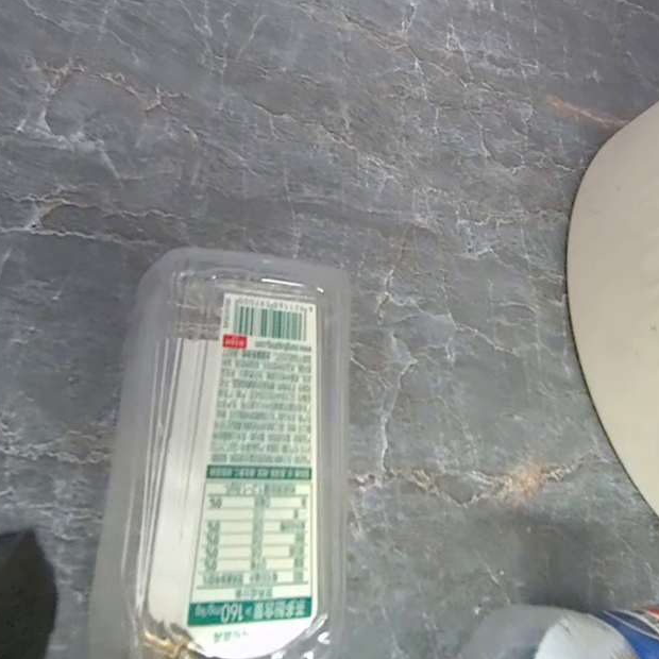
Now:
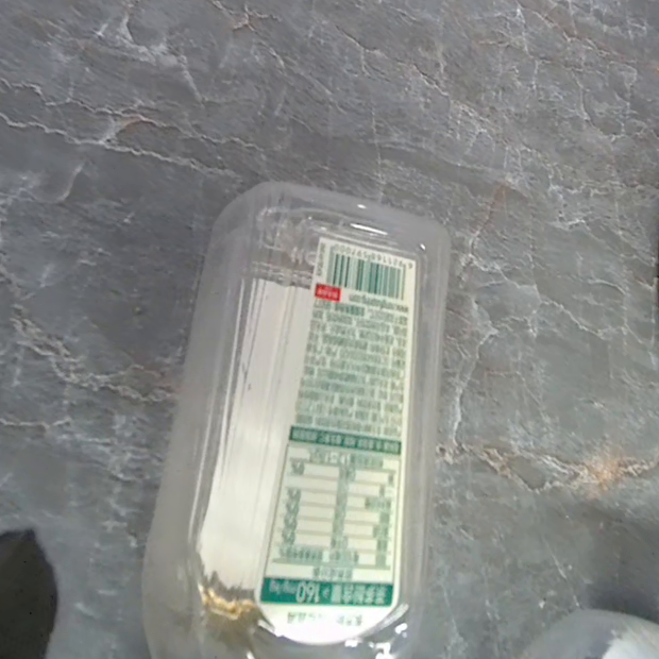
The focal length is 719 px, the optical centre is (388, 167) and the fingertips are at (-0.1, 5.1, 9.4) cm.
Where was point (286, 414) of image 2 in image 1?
[203, 456]
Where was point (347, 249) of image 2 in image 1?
[250, 301]
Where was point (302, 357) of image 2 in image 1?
[214, 402]
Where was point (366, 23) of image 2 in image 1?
[272, 91]
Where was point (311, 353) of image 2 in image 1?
[223, 397]
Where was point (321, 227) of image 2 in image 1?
[227, 284]
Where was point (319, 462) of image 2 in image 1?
[235, 495]
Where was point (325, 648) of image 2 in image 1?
out of view
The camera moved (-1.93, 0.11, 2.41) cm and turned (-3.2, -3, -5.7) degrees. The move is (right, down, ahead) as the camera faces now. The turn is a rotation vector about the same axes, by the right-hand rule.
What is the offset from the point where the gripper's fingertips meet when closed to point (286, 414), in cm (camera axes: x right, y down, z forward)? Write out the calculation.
In image 1: (203, 456)
Lens distortion: small
Without the rotation = (203, 456) rotated by (3.2, 3, 5.7) degrees = (221, 390)
Disparity in x = 221 - 286 = -65 px
Pixels from centre = 221 - 388 = -167 px
Depth = (focal length · move right - pixels from centre · move ahead) / disparity = (719 · (-1.93) - (-167) · 2.41) / (-65) = (-1387.67 - (-402.47)) / (-65) = -985.2 / (-65) = 15.2 cm
Right of the camera ≈ -2.2 cm
Down from the camera ≈ 4.9 cm
Offset = (right, down, depth) - fingertips = (-2.2, 4.9, 15.2) - (-0.1, 5.1, 9.4) = (-2.1, -0.2, 5.8) cm
Between the fingers? no
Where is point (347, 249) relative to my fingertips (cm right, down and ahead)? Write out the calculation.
In image 1: (250, 301)
Lens distortion: small
Without the rotation = (250, 301) rotated by (3.2, 3, 5.7) degrees = (279, 247)
Disparity in x = 279 - 347 = -68 px
Pixels from centre = 279 - 388 = -109 px
Depth = (focal length · move right - pixels from centre · move ahead) / disparity = (719 · (-1.93) - (-109) · 2.41) / (-68) = (-1387.67 - (-262.69)) / (-68) = -1124.98 / (-68) = 16.5 cm
Right of the camera = (x - centre x) · depth / focal length = (347 - 388) · 16.5 / 719 = -0.9 cm
Down from the camera = (y - centre y) · depth / focal length = (249 - 167) · 16.5 / 719 = 1.9 cm
Offset = (right, down, depth) - fingertips = (-0.9, 1.9, 16.5) - (-0.1, 5.1, 9.4) = (-0.8, -3.2, 7.1) cm
Between the fingers? no
